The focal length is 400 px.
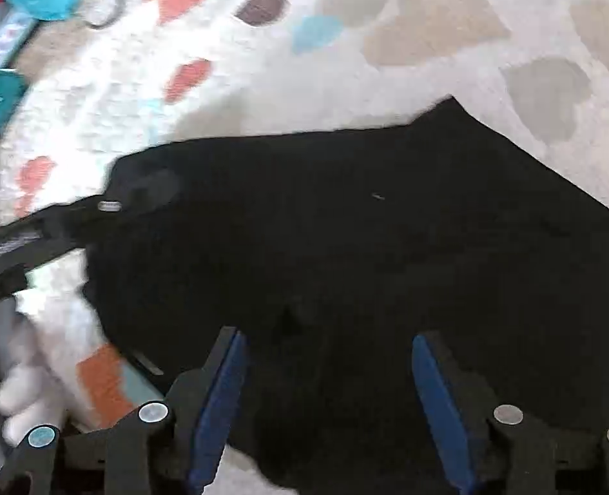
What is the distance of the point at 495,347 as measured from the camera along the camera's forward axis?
0.170 meters

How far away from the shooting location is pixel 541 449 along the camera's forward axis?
0.197 feet

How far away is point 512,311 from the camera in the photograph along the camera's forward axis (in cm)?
17.2

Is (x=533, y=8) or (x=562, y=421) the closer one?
(x=562, y=421)

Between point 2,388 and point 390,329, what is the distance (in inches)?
8.45

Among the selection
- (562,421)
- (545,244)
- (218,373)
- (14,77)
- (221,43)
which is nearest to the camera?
(218,373)

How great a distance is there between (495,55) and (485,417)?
25.3cm

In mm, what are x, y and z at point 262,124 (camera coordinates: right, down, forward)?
(-35, -100, 311)

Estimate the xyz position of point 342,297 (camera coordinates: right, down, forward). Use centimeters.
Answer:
(1.9, 2.6, 20.3)

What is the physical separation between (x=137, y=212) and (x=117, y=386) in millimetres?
162

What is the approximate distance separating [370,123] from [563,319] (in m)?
0.176

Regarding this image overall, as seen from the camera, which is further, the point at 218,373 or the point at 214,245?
the point at 214,245

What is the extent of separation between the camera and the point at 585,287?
0.534 feet

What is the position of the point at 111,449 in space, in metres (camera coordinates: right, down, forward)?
(-0.039, 0.040, 0.065)

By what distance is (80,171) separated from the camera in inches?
16.03

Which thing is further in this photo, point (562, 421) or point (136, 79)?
point (136, 79)

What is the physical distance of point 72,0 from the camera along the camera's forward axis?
53.2 centimetres

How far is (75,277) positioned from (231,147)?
20.9cm

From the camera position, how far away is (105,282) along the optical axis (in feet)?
0.941

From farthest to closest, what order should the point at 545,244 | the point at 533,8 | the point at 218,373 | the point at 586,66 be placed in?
1. the point at 533,8
2. the point at 586,66
3. the point at 545,244
4. the point at 218,373

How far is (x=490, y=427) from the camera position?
7.2cm

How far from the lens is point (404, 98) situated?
0.835ft

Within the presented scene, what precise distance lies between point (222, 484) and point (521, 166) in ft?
0.846
